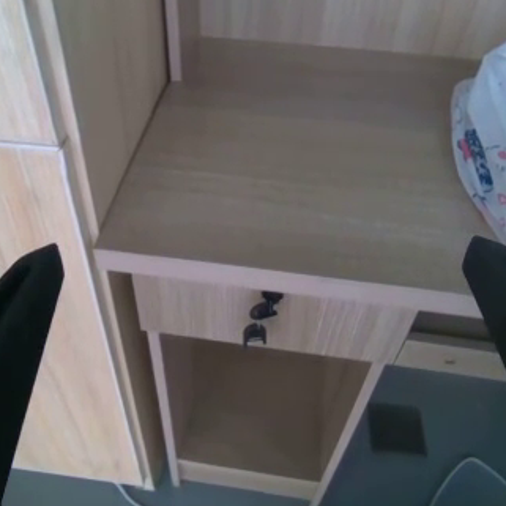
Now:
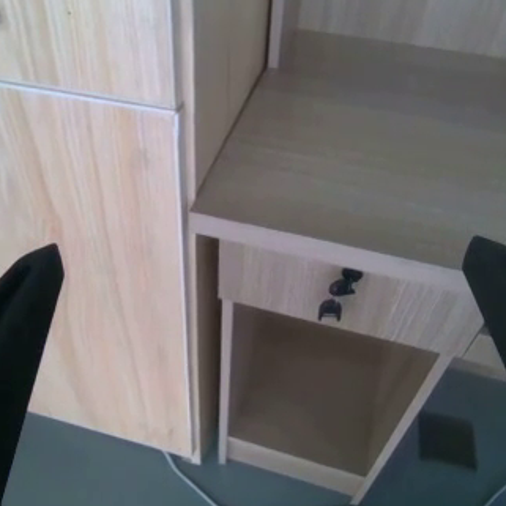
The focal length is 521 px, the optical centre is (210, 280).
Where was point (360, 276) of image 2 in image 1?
[280, 298]
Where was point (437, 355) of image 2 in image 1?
[369, 364]
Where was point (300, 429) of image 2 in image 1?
[250, 442]
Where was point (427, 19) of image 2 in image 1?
[328, 19]
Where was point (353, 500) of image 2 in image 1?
[312, 504]
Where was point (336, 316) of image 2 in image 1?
[262, 338]
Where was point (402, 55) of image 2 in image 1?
[308, 58]
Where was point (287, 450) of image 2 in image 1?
[240, 465]
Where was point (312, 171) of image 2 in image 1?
[223, 189]
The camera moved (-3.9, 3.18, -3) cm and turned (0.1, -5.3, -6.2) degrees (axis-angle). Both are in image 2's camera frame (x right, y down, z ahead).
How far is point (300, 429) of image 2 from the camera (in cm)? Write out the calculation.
Same point in image 1: (250, 442)
Lens distortion: small
Without the rotation = (250, 442) rotated by (-0.1, 5.3, 6.2) degrees = (281, 451)
Disparity in y = 451 - 429 = 22 px
Pixels from centre = 451 - 280 = 171 px
Depth = (focal length · move down - pixels from centre · move ahead) / disparity = (521 · 3.18 - 171 · (-3)) / 22 = (1656.78 - (-513)) / 22 = 2169.78 / 22 = 98.6 cm
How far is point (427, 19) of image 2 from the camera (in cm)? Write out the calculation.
Same point in image 1: (328, 19)
Lens distortion: small
Without the rotation = (328, 19) rotated by (-0.1, 5.3, 6.2) degrees = (408, 30)
Disparity in x = 408 - 427 = -19 px
Pixels from centre = 408 - 210 = 198 px
Depth = (focal length · move right - pixels from centre · move ahead) / disparity = (521 · (-3.9) - 198 · (-3)) / (-19) = (-2031.9 - (-594)) / (-19) = -1437.9 / (-19) = 75.7 cm
